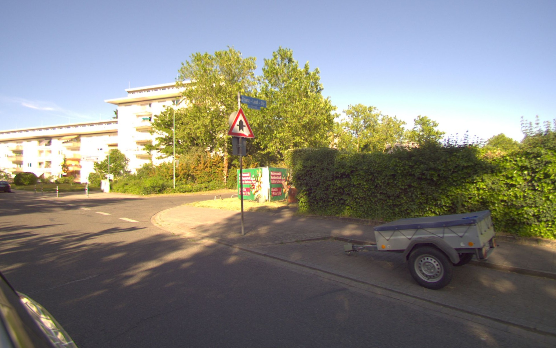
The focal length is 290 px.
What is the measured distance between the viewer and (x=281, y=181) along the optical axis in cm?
1642

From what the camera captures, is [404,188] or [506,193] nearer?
[506,193]

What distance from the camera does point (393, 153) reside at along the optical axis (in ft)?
26.4

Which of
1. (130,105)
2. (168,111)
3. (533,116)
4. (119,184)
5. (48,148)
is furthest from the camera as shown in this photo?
(48,148)

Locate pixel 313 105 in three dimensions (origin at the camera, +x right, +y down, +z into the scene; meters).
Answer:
(2.80, -4.56, 20.19)

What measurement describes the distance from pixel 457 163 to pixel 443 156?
359 millimetres

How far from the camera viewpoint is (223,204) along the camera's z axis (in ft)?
36.8

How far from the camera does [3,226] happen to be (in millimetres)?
7628

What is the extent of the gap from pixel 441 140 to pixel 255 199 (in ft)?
22.9

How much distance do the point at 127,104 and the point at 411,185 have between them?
215 ft

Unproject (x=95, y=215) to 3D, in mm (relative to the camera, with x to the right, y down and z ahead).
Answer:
(-5835, 1362, 9480)

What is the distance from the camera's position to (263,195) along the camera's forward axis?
1425 centimetres

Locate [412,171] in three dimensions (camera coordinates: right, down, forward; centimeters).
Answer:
(369, -5, 769)

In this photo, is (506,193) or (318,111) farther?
(318,111)

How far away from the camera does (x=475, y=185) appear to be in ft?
22.6

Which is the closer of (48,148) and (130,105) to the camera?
(130,105)

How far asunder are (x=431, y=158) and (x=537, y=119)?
7.06ft

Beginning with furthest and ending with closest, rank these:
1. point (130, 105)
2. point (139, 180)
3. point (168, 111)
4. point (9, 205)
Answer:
point (130, 105)
point (168, 111)
point (139, 180)
point (9, 205)

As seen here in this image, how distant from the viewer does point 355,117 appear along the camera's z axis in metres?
48.3

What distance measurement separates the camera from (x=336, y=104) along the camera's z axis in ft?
74.5

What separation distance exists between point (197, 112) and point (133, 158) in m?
36.3

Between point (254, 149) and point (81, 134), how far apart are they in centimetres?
5445

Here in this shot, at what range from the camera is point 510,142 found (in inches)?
254
